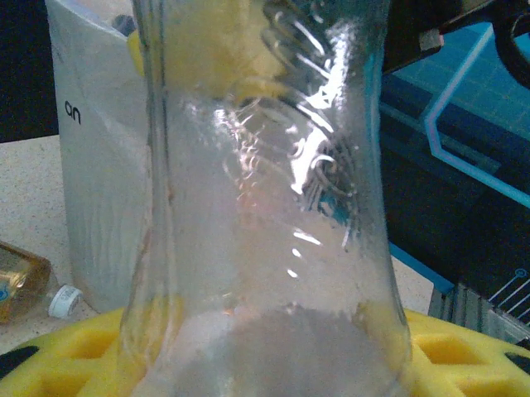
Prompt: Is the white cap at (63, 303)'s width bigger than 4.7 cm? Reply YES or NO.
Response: NO

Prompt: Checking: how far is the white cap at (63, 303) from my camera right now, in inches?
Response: Maybe 12.1 in.

